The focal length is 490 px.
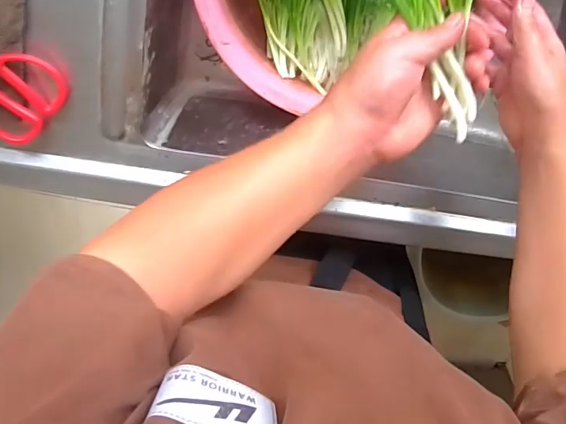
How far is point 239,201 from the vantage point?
31.9cm

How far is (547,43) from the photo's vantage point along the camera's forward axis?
13.50 inches

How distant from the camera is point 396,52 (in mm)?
316

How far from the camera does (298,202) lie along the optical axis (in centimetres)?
34.4

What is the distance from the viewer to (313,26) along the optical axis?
1.701 feet

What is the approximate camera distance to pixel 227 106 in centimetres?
59.7

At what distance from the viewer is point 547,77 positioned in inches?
13.08

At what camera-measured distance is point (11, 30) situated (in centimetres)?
37.9

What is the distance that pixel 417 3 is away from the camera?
1.070ft
